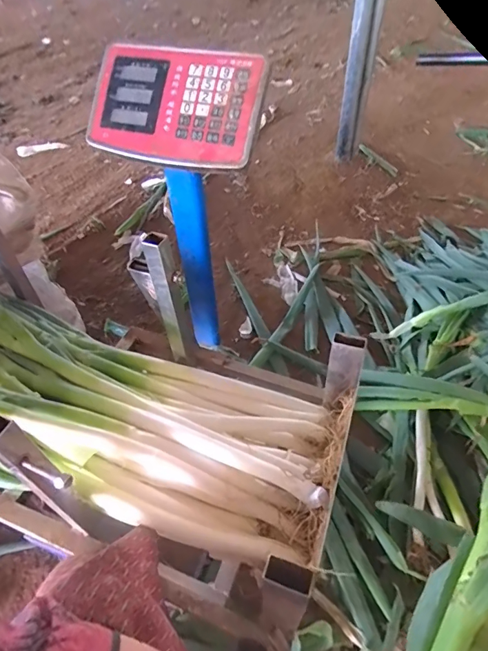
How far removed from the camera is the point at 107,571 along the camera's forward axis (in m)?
0.342

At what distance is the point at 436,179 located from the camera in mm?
1733

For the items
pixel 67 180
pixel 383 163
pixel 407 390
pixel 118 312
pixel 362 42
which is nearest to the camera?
pixel 407 390

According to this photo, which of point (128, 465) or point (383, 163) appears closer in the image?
point (128, 465)

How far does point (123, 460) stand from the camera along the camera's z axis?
498mm

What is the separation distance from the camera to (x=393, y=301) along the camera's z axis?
1.201m

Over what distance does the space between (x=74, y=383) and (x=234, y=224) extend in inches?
43.27

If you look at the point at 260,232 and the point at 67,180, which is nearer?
the point at 260,232

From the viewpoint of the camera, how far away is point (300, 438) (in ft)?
1.833

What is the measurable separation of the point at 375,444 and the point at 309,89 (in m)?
2.420

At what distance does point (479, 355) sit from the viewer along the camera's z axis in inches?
33.17

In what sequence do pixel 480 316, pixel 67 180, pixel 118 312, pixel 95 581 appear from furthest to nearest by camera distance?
1. pixel 67 180
2. pixel 118 312
3. pixel 480 316
4. pixel 95 581

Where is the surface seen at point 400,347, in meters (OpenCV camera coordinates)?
(0.398, 0.055, 1.031)

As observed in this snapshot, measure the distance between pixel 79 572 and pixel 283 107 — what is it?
2.517m

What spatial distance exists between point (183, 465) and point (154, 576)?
117 millimetres

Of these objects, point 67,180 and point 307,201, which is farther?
point 67,180

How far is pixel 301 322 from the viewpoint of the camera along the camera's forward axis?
3.758 ft

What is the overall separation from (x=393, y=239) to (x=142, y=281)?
1086mm

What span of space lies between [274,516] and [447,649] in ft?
0.730

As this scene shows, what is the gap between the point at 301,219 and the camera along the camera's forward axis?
4.996 ft

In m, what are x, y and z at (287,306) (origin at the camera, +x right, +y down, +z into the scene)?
(0.129, -0.056, 1.195)

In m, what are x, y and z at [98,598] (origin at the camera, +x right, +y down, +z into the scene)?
(-0.114, 0.215, 0.319)

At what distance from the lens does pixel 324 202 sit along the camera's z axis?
1583mm
